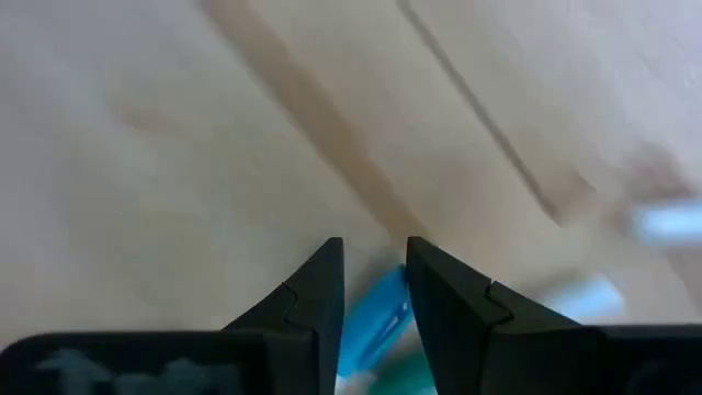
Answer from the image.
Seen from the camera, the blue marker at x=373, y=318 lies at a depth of 0.114 m.
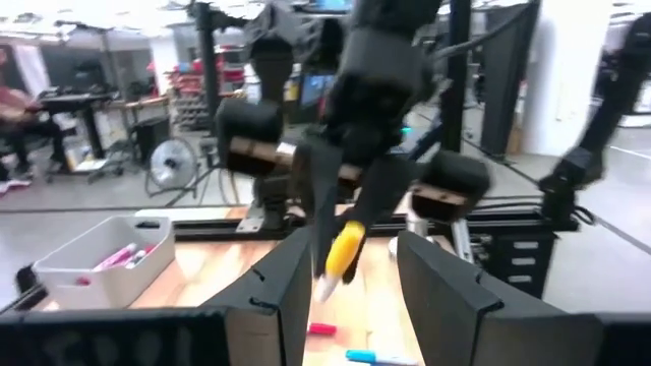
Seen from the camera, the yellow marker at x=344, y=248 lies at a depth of 0.184 m.
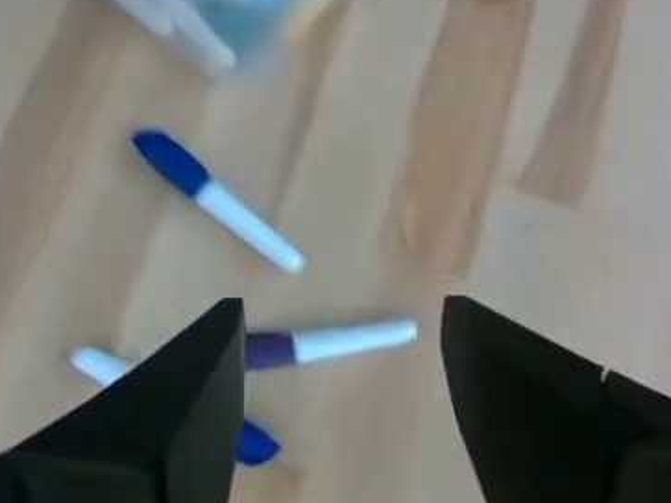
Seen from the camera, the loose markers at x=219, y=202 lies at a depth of 0.248 m.
